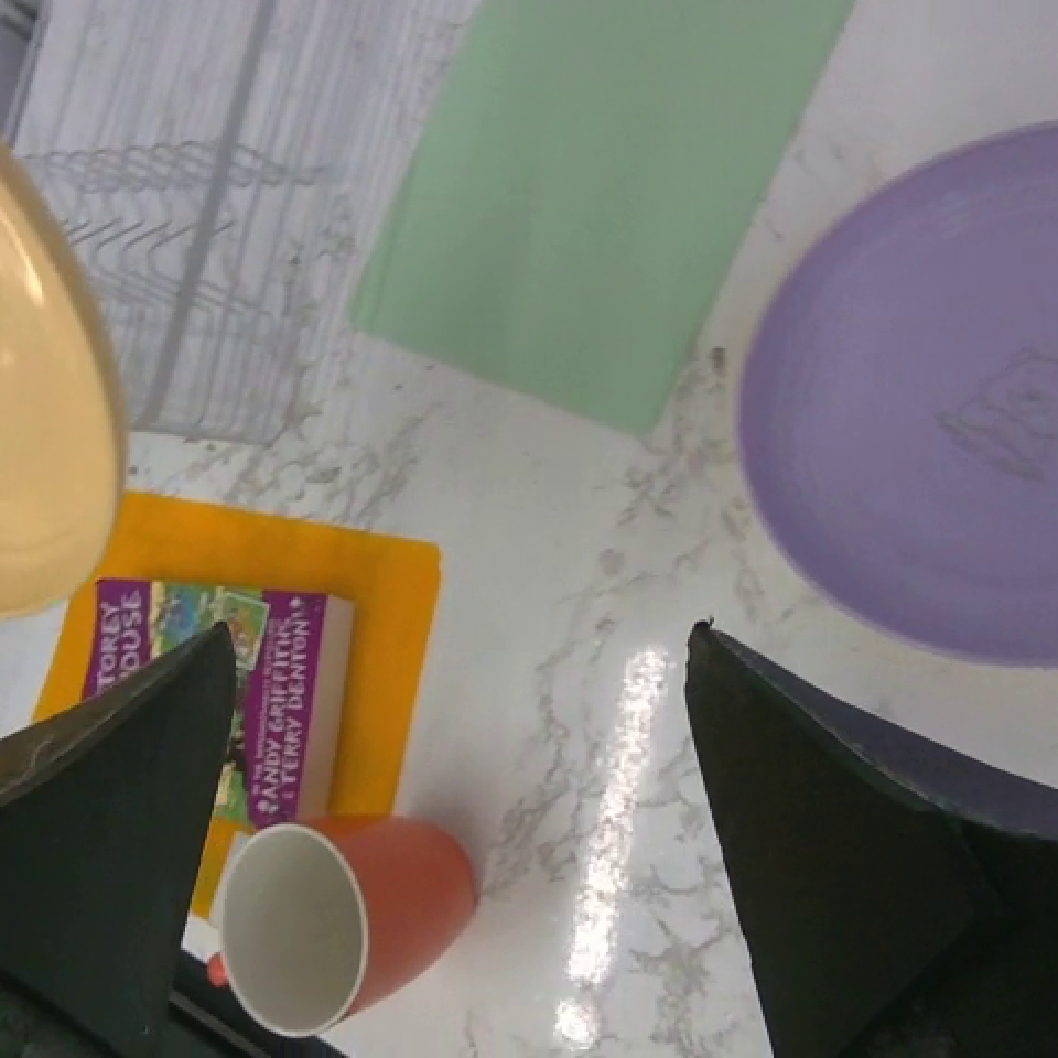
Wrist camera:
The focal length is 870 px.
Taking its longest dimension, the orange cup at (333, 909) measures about 11 cm.
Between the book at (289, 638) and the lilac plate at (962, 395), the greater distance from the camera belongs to the book.
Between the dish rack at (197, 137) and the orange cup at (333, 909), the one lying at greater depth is the dish rack.
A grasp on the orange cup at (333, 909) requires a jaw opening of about 8 cm.
